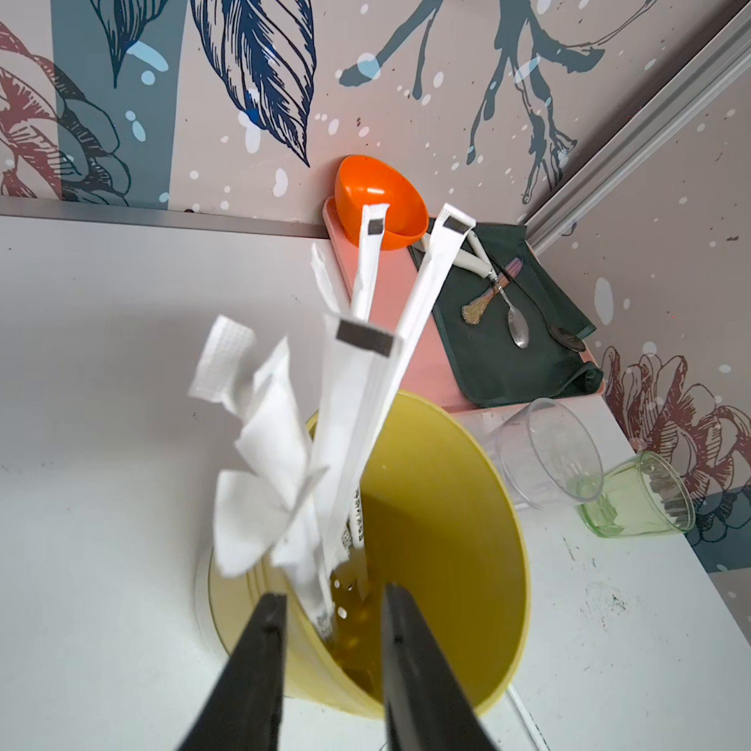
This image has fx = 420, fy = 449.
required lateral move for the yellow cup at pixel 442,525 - Right.
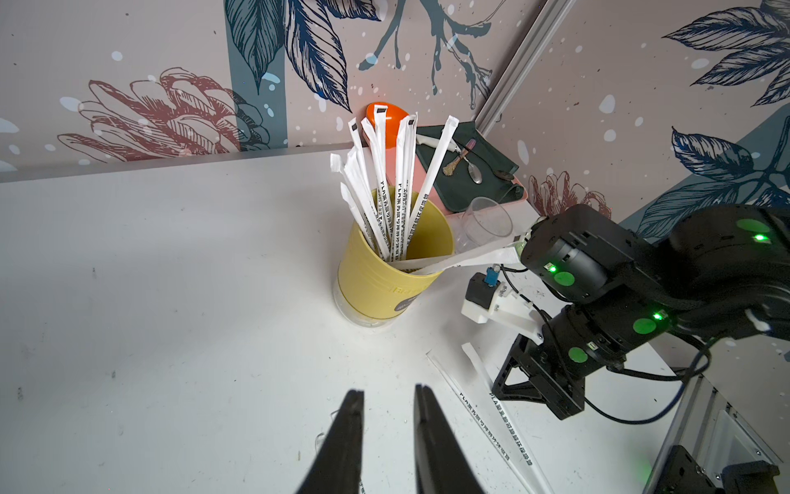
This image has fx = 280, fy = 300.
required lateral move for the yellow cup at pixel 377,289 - Left.
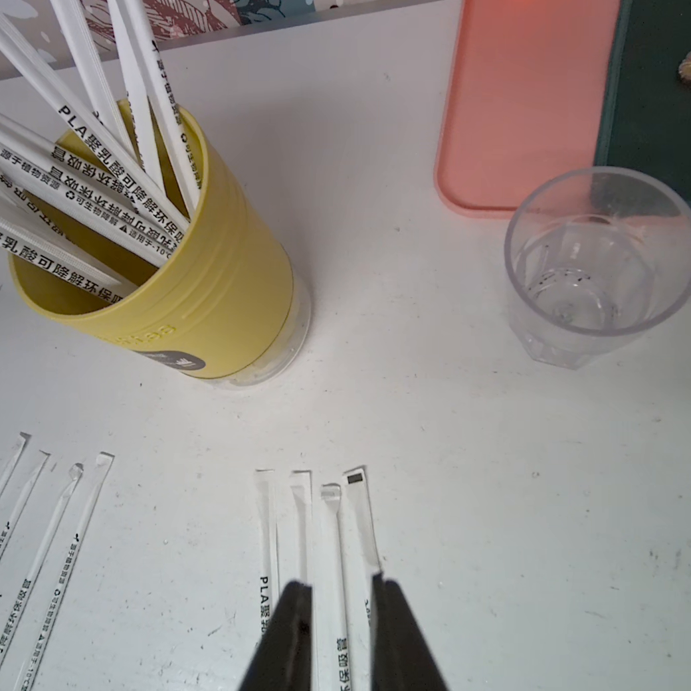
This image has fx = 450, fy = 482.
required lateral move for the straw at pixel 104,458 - Left.
